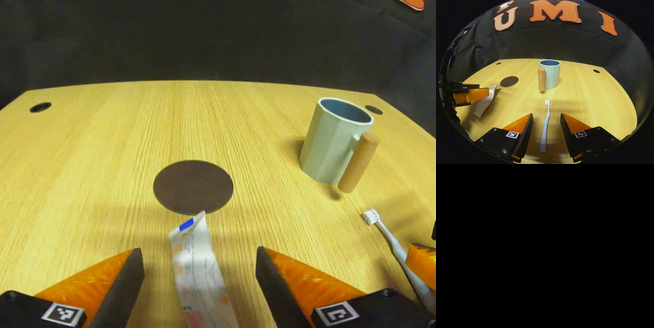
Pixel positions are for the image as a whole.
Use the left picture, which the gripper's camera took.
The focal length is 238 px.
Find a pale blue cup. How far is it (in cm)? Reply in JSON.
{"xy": [333, 138], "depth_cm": 24.3}
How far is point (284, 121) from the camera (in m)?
0.407
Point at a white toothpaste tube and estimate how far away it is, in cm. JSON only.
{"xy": [204, 294], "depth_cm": 14.4}
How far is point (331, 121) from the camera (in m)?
0.238
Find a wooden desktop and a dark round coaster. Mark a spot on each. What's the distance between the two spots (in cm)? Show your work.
Wooden desktop: at (35, 192), depth ≈ 23.5 cm
Dark round coaster: at (193, 187), depth ≈ 26.0 cm
Offset across the image ≈ 19.2 cm
Depth offset = 26.0 - 23.5 = 2.5 cm
Distance = √(offset across the image² + depth offset²) = √(19.2² + 2.5²) = 19.4 cm
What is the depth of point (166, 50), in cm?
52.4
